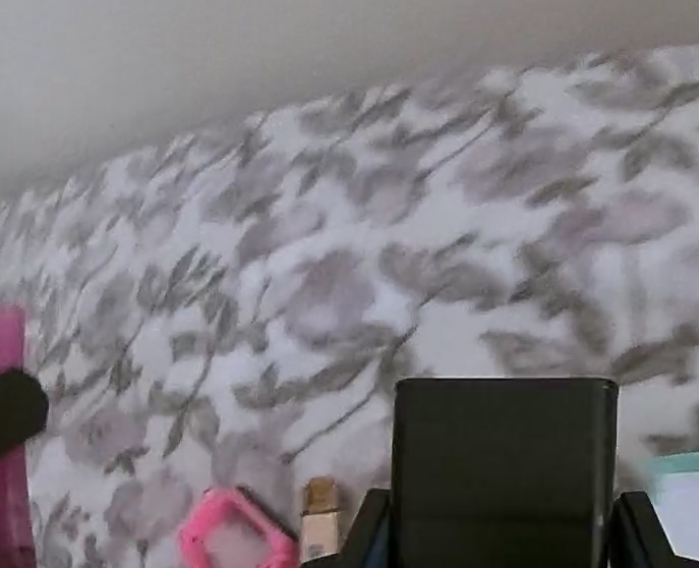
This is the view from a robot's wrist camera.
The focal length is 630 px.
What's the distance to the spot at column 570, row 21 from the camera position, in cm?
40 cm

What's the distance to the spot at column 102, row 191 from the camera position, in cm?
59 cm

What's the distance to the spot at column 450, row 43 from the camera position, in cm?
44 cm

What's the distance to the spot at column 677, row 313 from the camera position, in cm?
24 cm

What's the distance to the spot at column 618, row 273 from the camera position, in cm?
26 cm

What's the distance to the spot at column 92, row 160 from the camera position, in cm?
67 cm

